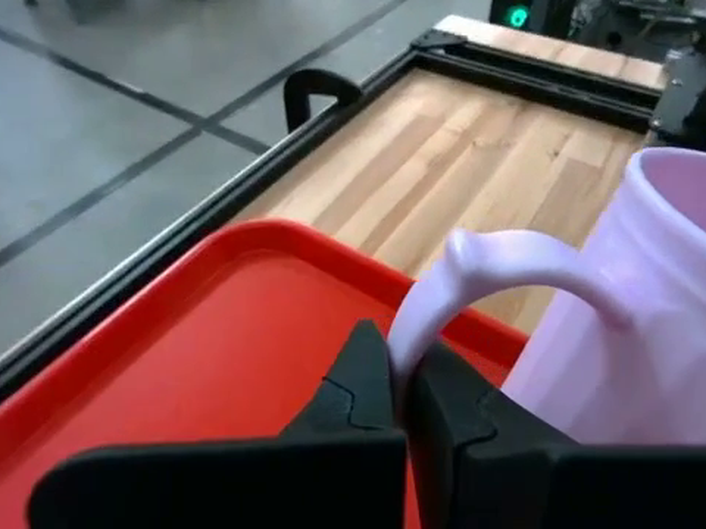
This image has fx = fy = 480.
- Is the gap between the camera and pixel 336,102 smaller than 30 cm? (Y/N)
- N
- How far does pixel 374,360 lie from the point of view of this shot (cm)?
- Roughly 9 cm
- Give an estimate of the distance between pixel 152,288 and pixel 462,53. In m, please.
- Roughly 0.54 m
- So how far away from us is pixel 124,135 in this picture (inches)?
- Roughly 86 in
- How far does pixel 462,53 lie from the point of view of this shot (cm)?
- Roughly 67 cm
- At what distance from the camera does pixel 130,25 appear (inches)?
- Roughly 117 in
